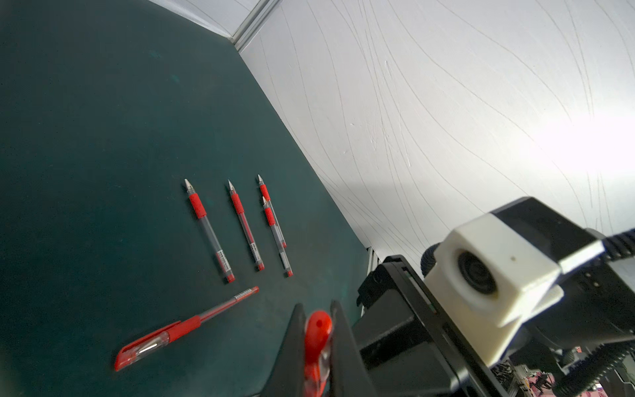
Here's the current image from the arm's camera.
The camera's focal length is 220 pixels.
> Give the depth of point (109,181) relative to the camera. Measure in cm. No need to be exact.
22
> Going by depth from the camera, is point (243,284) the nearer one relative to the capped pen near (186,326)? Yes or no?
No.
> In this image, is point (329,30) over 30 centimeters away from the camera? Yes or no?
Yes.
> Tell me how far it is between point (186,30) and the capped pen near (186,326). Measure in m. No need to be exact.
0.53
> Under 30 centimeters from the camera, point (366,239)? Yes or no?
No.
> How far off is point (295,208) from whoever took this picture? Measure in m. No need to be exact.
0.47
